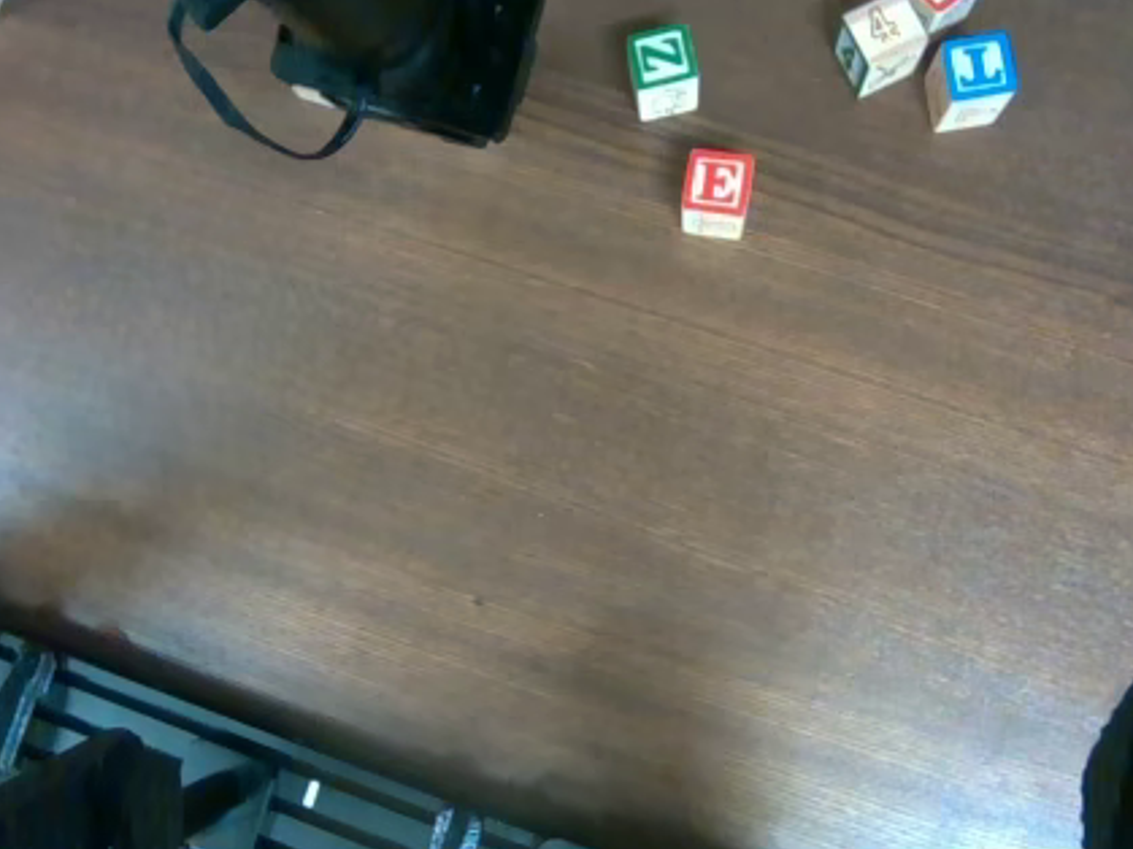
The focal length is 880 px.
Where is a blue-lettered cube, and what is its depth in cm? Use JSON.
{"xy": [969, 79], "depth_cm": 40.5}
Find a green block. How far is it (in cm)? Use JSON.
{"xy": [663, 52], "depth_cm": 42.2}
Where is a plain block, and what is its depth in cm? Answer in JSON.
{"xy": [880, 44], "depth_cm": 41.2}
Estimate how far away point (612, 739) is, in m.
0.420
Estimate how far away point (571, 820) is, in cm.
41.8
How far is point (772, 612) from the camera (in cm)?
41.9
